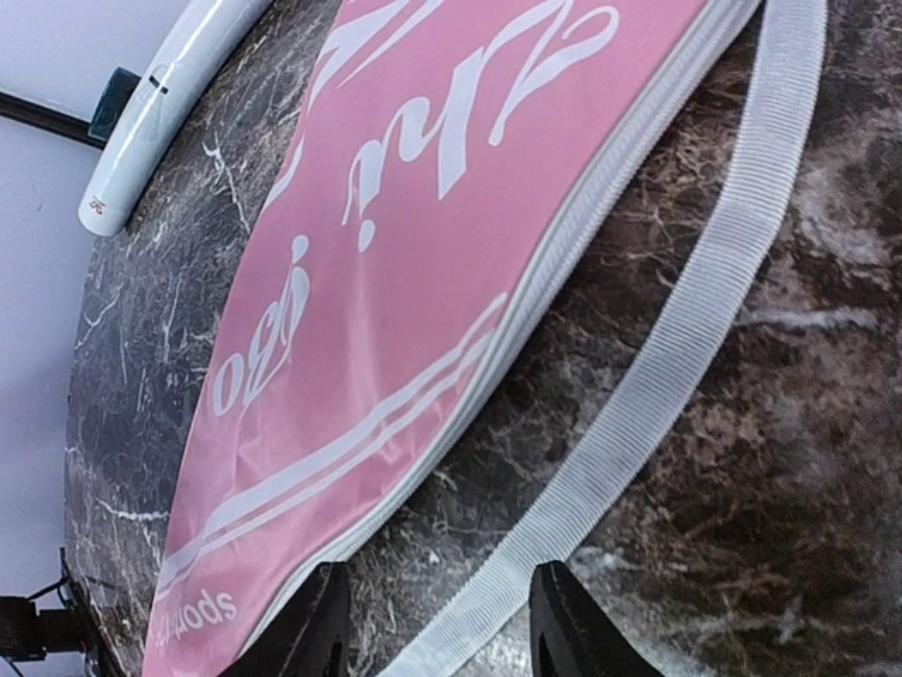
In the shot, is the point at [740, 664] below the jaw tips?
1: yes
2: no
1: yes
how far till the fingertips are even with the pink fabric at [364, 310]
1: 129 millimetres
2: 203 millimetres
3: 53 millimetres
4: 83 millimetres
4: 83 millimetres
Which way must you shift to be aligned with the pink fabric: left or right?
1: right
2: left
2: left
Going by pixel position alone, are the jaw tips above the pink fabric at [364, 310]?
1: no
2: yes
1: no
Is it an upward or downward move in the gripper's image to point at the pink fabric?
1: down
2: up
2: up
